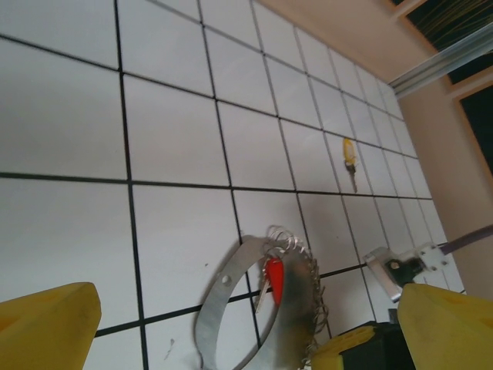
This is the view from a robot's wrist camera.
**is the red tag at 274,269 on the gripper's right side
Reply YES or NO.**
YES

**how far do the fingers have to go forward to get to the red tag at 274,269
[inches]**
6.2 in

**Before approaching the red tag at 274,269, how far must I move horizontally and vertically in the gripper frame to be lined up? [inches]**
right: 1.0 in, then down: 5.1 in

